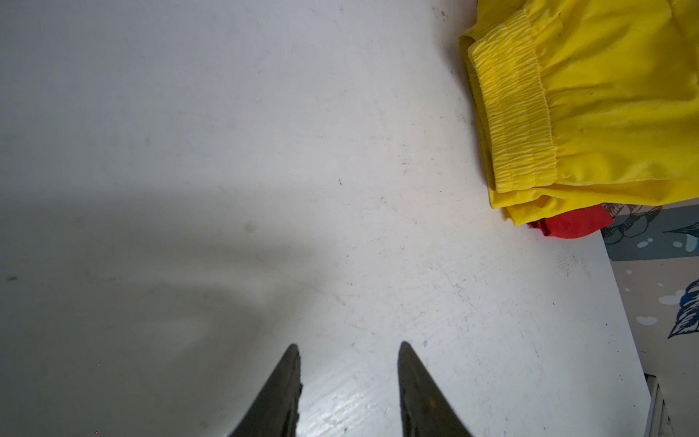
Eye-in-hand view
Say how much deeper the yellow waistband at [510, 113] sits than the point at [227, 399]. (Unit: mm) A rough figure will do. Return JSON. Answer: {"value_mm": 137}
